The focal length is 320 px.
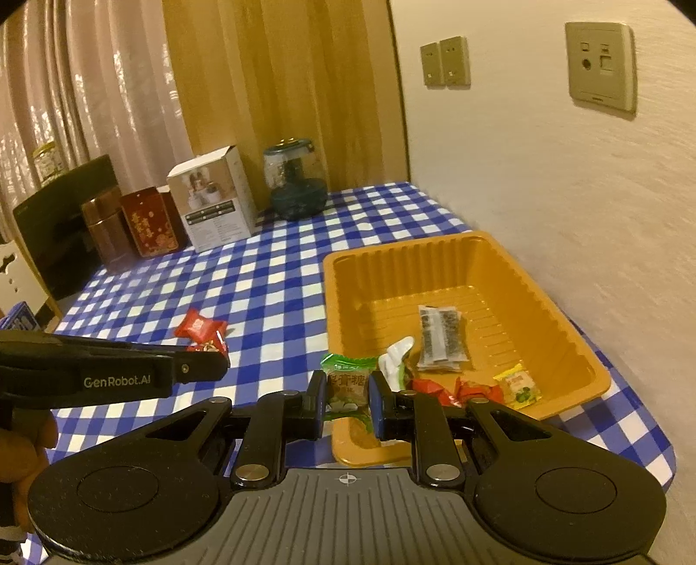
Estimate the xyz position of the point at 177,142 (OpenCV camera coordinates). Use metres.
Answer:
(-0.811, -0.767, 1.307)

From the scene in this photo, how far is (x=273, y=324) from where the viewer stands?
40.8cm

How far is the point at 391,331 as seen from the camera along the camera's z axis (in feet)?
1.195

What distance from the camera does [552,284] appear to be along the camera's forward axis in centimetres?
35.1

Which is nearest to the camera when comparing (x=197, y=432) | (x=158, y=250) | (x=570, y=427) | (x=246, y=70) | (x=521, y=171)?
(x=197, y=432)

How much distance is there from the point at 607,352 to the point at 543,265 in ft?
0.473

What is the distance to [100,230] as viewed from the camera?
0.574 m

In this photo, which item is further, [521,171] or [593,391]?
[521,171]

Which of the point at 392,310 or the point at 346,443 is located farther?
the point at 392,310

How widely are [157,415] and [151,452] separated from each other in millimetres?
320

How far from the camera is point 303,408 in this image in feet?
0.308

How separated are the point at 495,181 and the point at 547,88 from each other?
0.182 m

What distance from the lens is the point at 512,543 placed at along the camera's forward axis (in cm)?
3.6

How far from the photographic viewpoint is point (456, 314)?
33.8 centimetres

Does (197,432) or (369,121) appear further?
(369,121)

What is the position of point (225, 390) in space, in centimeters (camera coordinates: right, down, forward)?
(-13.0, 9.8, 33.1)

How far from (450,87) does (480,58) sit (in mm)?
112

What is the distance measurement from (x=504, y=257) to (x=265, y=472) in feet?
1.149

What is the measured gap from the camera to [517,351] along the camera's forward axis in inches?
11.87

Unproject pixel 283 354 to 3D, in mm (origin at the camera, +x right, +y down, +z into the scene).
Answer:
(-68, 62, 362)

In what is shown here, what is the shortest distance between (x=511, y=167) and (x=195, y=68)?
66.2 cm

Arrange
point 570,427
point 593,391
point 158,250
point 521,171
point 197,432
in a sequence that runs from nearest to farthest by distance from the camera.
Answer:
point 197,432, point 593,391, point 570,427, point 521,171, point 158,250

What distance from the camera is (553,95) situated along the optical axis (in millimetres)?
245
